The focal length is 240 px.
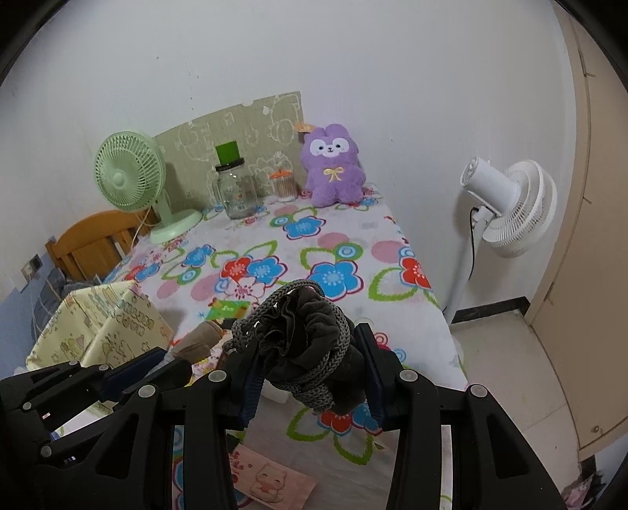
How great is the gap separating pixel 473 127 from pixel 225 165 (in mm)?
701

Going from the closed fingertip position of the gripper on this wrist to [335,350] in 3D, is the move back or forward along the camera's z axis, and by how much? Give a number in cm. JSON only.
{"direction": "back", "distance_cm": 4.5}

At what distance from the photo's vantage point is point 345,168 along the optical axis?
50.1 cm

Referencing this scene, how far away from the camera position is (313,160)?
1.690 feet

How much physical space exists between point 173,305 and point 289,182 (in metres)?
0.397

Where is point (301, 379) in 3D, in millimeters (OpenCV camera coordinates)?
(-4, 40, 81)

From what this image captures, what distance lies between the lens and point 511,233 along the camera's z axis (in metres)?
0.428

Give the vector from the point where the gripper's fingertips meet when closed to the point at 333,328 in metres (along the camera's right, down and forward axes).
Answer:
(0.007, -0.015, -0.043)

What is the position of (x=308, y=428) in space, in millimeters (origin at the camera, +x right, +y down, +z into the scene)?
(-3, 137, 175)

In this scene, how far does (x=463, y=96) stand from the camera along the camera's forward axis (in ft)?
1.492

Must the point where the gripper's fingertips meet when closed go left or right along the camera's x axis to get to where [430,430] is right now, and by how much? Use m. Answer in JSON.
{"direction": "right", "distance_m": 0.031}

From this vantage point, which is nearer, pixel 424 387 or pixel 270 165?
pixel 424 387

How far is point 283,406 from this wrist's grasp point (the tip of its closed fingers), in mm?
115

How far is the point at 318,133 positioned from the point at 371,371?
585mm

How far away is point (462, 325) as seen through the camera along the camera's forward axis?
1.011 metres

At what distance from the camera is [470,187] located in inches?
19.07

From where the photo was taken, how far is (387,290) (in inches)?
11.60

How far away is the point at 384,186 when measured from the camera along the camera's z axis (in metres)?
0.647

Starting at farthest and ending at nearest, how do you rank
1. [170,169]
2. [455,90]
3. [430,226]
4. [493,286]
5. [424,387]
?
[493,286], [430,226], [170,169], [455,90], [424,387]

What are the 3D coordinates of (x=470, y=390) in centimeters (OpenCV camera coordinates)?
(5.5, 4.2, 6.3)

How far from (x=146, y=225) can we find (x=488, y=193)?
102.9 cm

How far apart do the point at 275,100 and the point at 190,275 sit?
0.479 m

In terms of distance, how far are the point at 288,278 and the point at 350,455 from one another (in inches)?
9.73

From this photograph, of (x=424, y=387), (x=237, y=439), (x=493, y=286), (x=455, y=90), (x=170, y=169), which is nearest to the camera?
(x=424, y=387)

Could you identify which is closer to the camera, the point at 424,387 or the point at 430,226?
the point at 424,387

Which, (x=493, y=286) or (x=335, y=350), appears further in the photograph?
(x=493, y=286)

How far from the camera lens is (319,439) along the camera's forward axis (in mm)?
165
